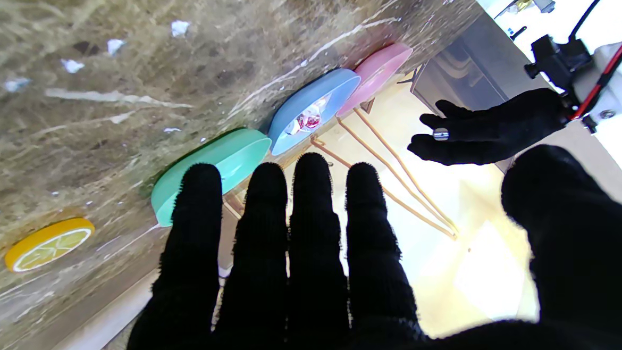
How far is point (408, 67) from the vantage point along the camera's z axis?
2.318ft

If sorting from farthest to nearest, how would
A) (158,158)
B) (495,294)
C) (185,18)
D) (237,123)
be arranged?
(495,294) > (237,123) > (158,158) > (185,18)

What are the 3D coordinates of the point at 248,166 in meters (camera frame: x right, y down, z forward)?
(-0.074, -0.010, 0.338)

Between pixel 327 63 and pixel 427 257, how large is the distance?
645 mm

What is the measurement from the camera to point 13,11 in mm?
79

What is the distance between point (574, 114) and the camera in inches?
11.87

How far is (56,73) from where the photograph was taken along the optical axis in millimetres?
104

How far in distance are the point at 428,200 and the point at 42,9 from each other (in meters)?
0.857

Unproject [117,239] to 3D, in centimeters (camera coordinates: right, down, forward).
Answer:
(-20.6, 6.8, 30.0)

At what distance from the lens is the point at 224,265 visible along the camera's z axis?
0.534 metres

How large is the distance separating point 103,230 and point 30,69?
20.4 centimetres

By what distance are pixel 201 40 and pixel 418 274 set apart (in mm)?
754

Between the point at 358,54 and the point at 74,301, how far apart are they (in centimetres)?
49.8

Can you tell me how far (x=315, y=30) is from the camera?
21.6cm

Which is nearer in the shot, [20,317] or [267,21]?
[267,21]

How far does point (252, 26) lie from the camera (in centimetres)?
16.1

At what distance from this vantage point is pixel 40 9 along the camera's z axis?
83 mm

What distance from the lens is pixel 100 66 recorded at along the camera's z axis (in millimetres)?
114

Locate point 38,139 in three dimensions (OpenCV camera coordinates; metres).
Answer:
(-0.120, -0.016, 0.122)

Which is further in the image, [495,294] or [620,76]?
[495,294]

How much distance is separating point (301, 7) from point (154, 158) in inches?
5.76

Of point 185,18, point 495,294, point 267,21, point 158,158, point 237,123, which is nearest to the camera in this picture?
point 185,18

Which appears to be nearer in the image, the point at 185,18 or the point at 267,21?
the point at 185,18
